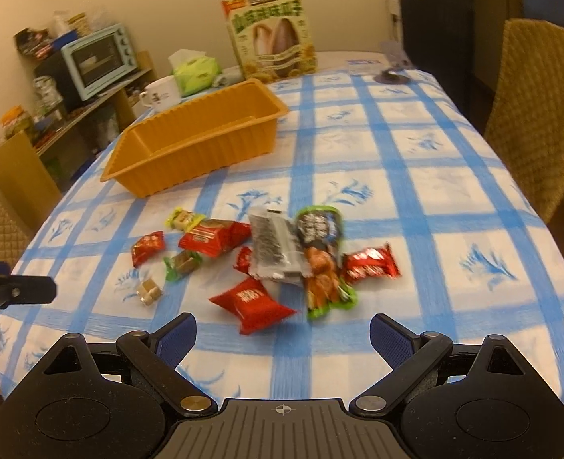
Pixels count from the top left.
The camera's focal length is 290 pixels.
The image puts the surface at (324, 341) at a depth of 0.213 metres.
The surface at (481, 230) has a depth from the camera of 0.255 metres.
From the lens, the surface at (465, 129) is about 0.397 metres away.
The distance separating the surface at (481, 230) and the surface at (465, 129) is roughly 0.235 metres.
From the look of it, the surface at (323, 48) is 1.202 metres from the camera.
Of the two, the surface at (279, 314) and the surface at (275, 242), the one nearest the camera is the surface at (279, 314).
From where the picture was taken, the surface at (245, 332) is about 0.210 metres away.
